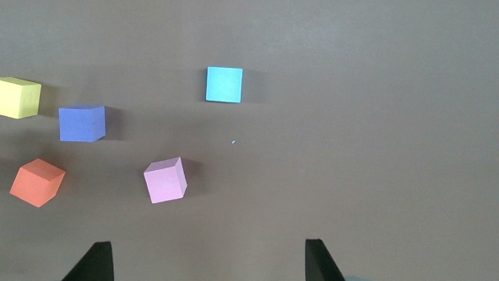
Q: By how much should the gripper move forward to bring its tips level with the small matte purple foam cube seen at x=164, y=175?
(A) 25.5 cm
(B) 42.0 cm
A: B
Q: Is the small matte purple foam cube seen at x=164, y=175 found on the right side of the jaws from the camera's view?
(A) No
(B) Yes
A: A
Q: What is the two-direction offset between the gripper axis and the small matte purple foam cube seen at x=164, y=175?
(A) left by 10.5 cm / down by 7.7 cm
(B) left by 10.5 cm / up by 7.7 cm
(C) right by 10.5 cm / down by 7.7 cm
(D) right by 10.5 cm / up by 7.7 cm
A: A
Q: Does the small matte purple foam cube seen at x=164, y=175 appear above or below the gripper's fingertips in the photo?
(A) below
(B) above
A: B
